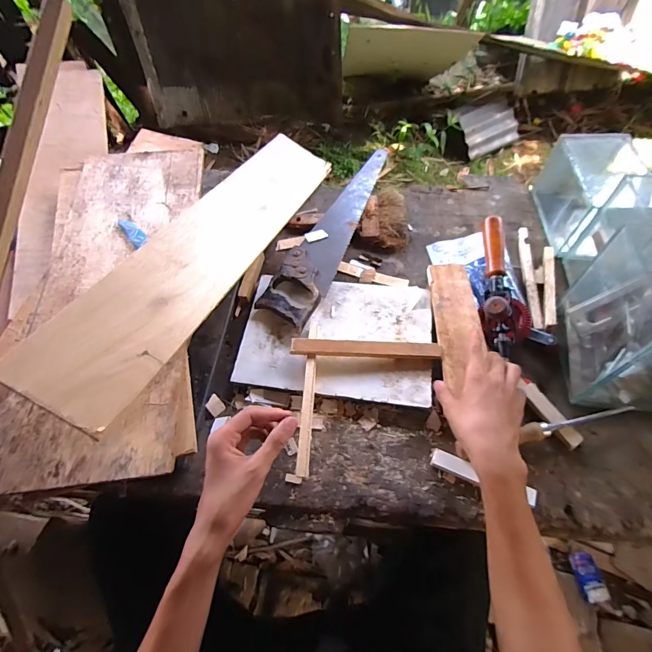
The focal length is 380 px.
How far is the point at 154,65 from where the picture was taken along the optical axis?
2.030 m

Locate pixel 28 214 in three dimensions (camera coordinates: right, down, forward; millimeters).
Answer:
(-509, -192, 642)

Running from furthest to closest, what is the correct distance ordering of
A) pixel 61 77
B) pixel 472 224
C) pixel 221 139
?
pixel 221 139, pixel 61 77, pixel 472 224

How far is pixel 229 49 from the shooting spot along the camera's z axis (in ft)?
6.668

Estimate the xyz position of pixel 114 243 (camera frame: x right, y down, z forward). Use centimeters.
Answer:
(-31.9, -12.6, 56.6)

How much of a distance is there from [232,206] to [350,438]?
0.405 metres

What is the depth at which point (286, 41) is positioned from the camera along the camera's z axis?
6.306 feet

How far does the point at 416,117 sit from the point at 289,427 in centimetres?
228.1

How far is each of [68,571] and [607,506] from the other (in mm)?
1319

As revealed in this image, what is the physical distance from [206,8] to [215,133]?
0.625 meters

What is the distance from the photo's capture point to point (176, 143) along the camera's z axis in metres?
0.786

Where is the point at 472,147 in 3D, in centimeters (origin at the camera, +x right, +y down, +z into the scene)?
(82.9, -101.2, 205.2)

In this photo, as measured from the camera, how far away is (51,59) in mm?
458

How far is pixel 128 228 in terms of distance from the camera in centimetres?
56.7

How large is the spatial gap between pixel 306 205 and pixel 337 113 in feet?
5.913

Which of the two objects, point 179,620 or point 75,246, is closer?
point 179,620

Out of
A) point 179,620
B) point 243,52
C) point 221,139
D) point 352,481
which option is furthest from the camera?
point 221,139

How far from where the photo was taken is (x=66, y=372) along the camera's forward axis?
408 millimetres

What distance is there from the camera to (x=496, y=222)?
59.4cm

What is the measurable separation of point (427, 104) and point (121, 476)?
2365 mm

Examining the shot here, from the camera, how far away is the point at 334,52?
1.891 m

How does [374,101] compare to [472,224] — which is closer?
[472,224]

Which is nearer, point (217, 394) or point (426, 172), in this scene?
point (217, 394)
